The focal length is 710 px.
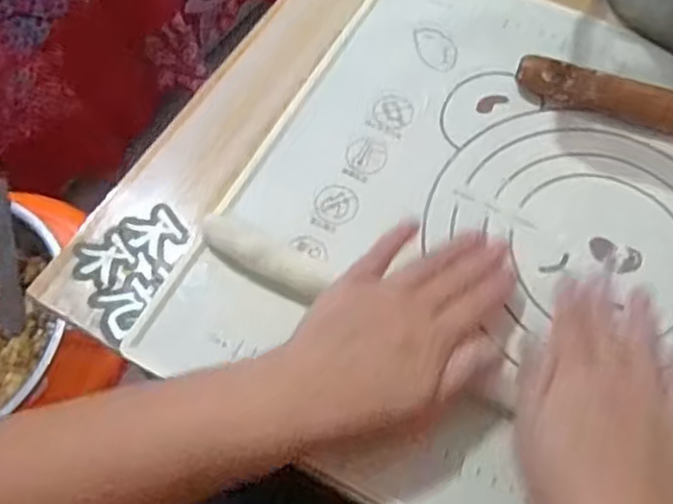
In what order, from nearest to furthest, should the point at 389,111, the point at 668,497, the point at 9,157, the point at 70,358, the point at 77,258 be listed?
the point at 668,497 → the point at 77,258 → the point at 389,111 → the point at 70,358 → the point at 9,157

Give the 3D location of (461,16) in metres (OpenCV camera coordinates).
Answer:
(0.101, -0.190, 0.552)

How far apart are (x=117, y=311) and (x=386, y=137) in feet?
0.705

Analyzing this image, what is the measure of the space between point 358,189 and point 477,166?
86 mm

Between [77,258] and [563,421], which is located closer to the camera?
[563,421]

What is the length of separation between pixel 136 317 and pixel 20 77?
0.507 metres

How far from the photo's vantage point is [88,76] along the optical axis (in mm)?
910

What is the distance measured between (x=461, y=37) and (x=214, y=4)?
59.8cm

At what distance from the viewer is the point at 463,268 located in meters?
0.435

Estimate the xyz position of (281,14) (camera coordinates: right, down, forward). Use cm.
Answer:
(-4.5, -19.2, 55.5)

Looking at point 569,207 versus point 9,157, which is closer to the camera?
point 569,207

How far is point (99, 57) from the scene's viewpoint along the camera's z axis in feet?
2.970

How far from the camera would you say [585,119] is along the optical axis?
1.698 feet

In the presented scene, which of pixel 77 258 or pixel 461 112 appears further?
pixel 461 112

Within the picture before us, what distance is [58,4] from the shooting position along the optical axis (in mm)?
806

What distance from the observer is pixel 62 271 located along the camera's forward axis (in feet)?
1.525

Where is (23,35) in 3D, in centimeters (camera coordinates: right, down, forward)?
(-35.7, -24.9, 79.2)

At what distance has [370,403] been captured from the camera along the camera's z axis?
14.66 inches

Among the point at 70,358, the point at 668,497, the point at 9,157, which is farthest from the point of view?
the point at 9,157

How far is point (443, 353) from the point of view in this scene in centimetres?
39.9

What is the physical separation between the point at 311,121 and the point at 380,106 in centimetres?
5.3

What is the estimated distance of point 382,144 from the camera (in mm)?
504

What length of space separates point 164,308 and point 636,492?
0.914 ft
